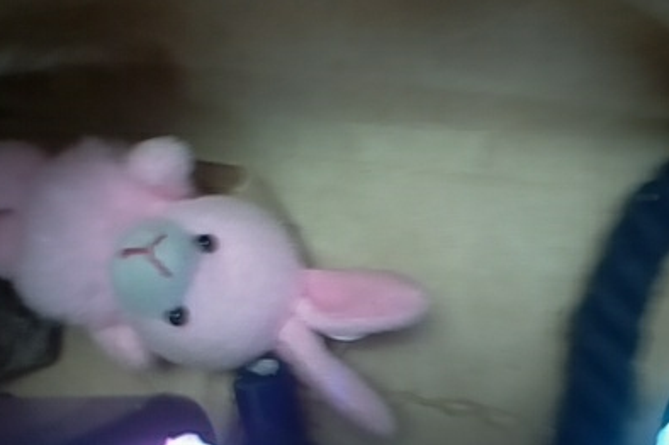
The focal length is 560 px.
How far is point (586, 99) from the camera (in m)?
0.142
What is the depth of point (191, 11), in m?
0.126
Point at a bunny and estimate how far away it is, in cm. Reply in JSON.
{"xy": [106, 243], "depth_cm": 11.4}
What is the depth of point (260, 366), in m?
0.124
